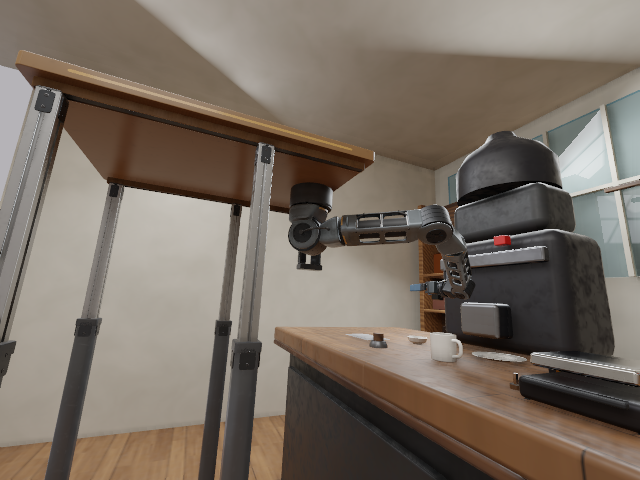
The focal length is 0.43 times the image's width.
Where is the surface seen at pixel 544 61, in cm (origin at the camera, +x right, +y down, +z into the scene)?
(172.4, -137.1, 219.8)

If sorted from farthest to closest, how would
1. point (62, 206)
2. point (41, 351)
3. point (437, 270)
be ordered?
point (437, 270), point (62, 206), point (41, 351)

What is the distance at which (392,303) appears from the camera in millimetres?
3411

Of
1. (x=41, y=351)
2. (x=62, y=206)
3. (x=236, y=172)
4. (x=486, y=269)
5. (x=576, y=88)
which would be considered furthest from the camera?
(x=576, y=88)

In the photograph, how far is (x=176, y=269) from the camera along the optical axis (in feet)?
8.374

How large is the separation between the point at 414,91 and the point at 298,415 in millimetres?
2664

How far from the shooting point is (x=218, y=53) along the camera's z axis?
7.432ft

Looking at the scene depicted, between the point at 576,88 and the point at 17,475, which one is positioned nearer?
the point at 17,475

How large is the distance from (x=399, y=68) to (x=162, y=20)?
70.40 inches

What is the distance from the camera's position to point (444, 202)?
383.7cm

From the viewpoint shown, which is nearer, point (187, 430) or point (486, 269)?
point (486, 269)

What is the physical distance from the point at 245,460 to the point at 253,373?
0.156 m

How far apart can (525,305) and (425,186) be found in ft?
10.057

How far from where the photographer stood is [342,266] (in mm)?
3226

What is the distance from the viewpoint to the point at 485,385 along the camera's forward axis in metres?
0.683

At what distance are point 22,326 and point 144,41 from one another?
2.305 metres

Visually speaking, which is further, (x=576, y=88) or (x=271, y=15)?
(x=576, y=88)

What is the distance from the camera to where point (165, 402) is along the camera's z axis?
7.727 feet

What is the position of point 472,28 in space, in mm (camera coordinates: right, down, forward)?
(1047, -1452, 1964)

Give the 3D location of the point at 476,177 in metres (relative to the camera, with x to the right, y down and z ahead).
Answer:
(0.739, -0.295, 1.350)

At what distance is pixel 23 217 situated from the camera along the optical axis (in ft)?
1.591

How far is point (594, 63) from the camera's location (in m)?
2.195

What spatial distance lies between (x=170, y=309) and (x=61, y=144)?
1632mm
